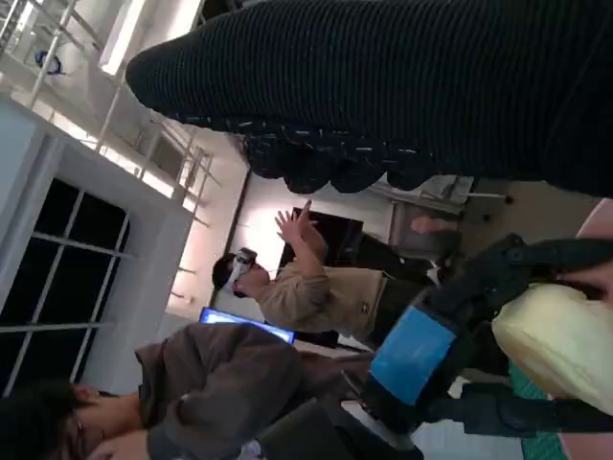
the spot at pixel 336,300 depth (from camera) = 1.6 meters
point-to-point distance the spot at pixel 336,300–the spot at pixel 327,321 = 0.1 meters
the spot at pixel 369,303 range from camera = 1.6 meters
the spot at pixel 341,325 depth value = 1.6 meters
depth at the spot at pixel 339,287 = 1.6 meters
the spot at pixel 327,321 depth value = 1.6 meters
